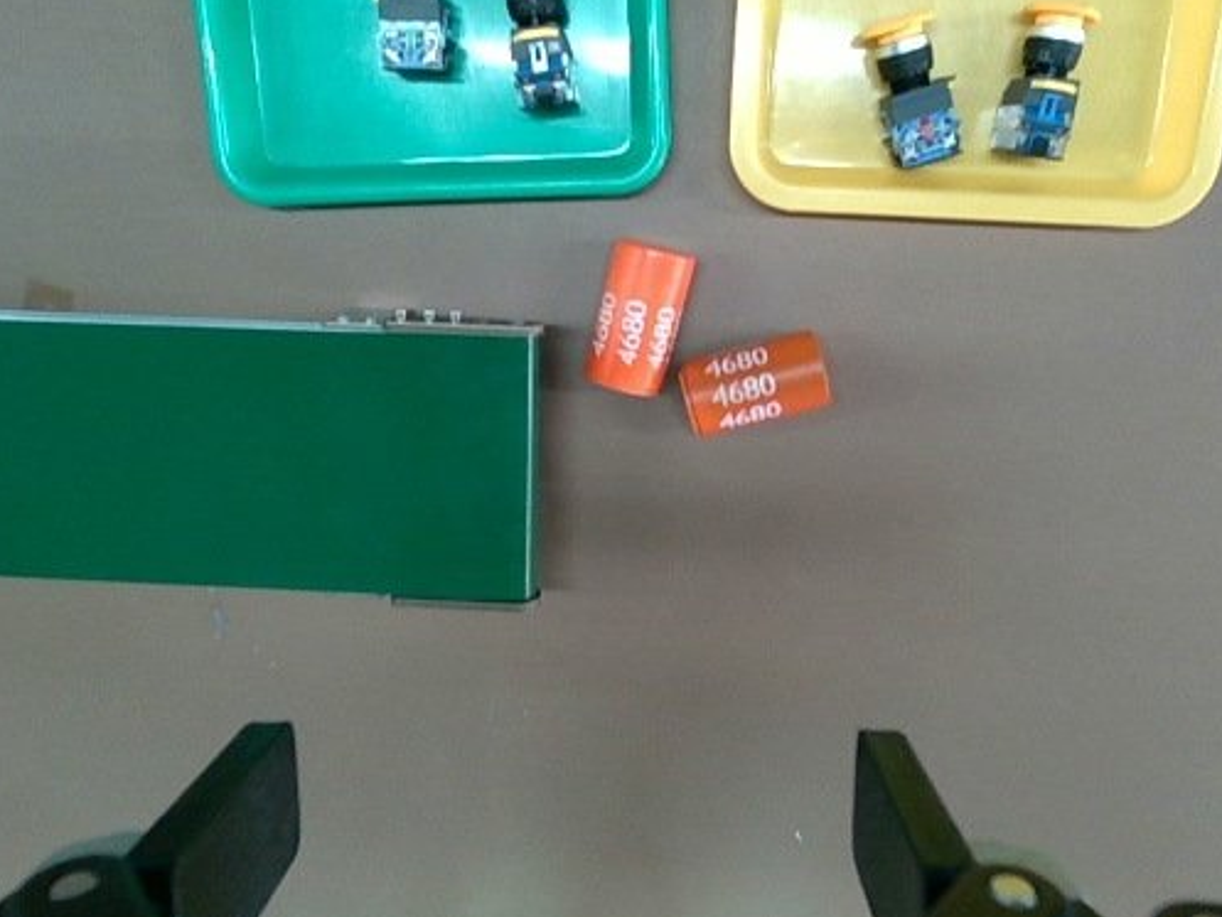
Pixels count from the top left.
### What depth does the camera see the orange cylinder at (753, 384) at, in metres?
0.534 metres or so.

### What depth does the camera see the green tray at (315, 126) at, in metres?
0.543 metres or so.

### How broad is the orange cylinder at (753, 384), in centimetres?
Just about 4.4 centimetres.

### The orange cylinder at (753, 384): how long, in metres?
I'd say 0.080 metres.

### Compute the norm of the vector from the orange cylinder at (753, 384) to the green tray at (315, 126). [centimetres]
29.0 centimetres

